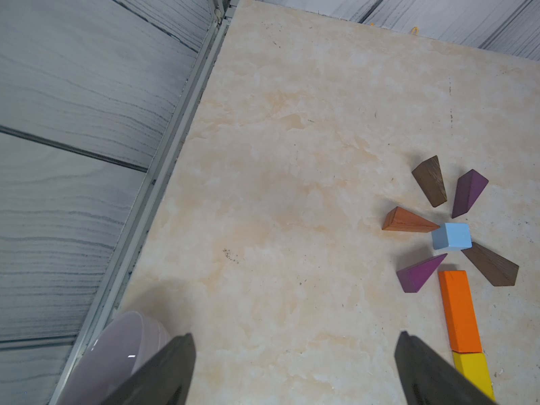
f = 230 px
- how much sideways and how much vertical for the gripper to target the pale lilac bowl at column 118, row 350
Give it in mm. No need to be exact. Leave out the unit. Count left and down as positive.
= (+189, +150)
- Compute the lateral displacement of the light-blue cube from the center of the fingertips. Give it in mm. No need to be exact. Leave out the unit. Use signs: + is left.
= -204
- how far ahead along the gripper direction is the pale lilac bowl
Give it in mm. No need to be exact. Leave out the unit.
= 98
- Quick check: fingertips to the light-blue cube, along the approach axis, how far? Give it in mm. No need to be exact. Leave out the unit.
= 180
